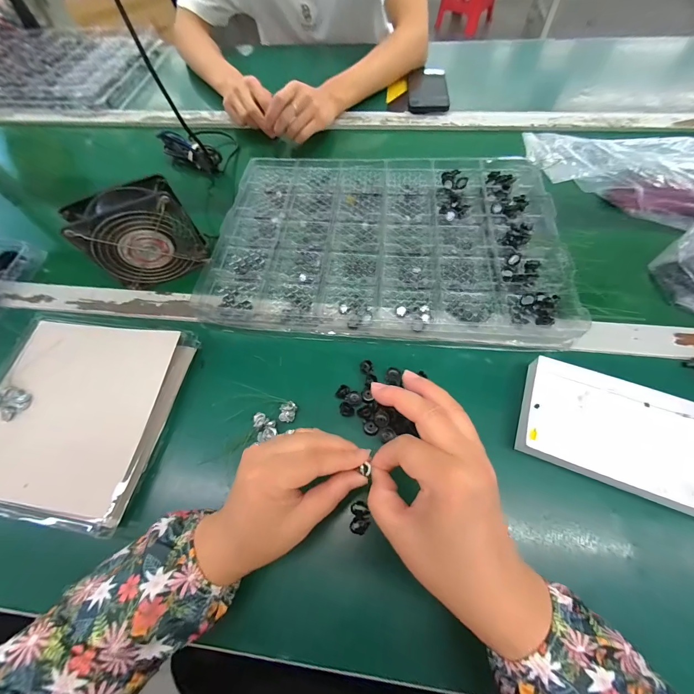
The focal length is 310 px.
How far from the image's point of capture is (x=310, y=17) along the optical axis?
0.762m

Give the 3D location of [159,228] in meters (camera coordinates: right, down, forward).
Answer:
(-0.226, -0.143, 0.381)

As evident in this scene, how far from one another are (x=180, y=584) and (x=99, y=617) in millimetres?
57

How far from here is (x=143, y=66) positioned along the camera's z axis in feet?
2.487

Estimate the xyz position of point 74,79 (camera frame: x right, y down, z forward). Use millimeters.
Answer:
(-616, -605, 713)

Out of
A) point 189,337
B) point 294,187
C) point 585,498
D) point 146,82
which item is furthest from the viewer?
point 146,82

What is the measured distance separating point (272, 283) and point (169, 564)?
297mm

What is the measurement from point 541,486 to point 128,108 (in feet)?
3.358

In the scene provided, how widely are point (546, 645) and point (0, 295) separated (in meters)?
0.683

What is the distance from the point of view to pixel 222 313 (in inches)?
15.09

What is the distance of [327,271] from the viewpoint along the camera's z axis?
1.345 ft

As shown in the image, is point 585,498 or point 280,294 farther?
point 280,294

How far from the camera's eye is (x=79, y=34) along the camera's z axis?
0.834 meters

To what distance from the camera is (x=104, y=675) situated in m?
0.205

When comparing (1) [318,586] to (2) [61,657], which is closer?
(2) [61,657]

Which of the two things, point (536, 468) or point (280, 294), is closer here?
point (536, 468)

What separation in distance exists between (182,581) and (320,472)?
0.121 metres

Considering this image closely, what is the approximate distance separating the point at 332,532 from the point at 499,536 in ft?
0.609

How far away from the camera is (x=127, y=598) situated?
0.700 feet

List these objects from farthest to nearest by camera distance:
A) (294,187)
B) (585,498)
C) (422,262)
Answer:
(294,187) > (422,262) > (585,498)

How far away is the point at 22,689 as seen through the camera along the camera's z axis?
0.641ft

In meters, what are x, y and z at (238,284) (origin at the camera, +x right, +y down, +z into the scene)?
(-0.139, -0.080, 0.404)

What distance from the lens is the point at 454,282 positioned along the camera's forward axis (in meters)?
0.392
